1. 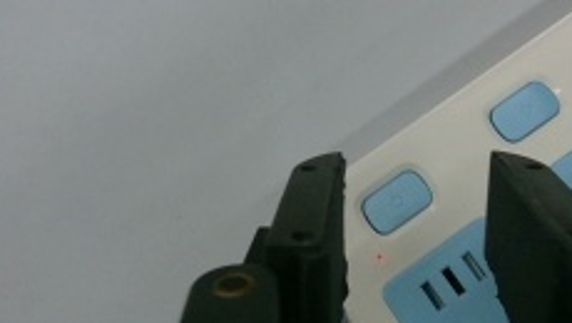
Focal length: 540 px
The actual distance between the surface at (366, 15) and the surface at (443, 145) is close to 70mm.
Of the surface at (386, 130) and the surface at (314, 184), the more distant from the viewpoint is the surface at (386, 130).
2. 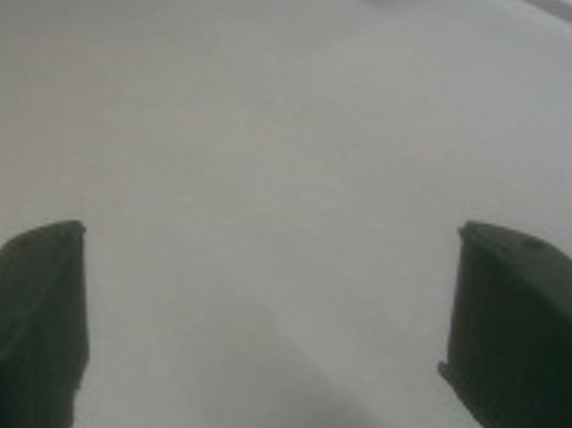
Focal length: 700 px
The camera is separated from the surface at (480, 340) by 95mm.
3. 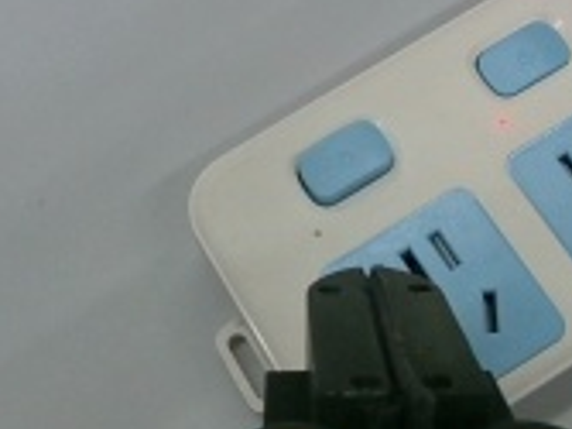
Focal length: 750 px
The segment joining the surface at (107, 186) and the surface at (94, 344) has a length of 39mm.
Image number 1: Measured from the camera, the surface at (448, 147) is 141mm away.
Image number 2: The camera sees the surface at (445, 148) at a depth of 185mm.
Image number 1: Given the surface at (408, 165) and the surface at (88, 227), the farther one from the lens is the surface at (88, 227).
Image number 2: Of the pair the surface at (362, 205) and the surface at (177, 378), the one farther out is the surface at (362, 205).
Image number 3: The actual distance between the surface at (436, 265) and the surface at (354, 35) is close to 77mm.
